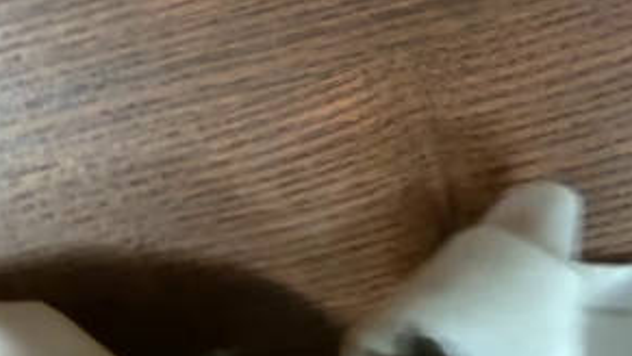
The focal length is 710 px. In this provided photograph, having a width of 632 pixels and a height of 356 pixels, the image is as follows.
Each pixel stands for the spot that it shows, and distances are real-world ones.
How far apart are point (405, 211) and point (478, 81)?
0.03m

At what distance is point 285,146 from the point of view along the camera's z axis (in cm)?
12.1

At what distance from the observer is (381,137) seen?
0.389 feet

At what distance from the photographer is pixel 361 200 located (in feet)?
0.40

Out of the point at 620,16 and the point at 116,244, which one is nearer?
the point at 620,16

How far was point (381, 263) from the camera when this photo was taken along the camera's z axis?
0.415 feet

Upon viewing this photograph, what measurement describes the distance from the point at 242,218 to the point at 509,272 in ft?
0.15

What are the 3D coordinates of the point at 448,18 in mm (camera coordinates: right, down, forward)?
(21, -26, 110)

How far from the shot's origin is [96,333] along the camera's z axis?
13.9 centimetres

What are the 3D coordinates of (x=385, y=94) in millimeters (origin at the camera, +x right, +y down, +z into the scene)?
(12, -14, 116)

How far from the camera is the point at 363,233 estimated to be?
12.5cm

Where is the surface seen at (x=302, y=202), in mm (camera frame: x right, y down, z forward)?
(-2, 4, 124)

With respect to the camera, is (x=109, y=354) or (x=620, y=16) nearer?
(x=620, y=16)

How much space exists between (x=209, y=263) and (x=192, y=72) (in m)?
0.04

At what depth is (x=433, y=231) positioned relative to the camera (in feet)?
0.41

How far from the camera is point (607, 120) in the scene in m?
0.11

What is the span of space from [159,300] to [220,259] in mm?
15

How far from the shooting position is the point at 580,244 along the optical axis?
4.76 inches

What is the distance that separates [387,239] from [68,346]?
5.8 cm

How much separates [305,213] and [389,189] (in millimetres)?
15

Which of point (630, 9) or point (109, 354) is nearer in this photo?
point (630, 9)
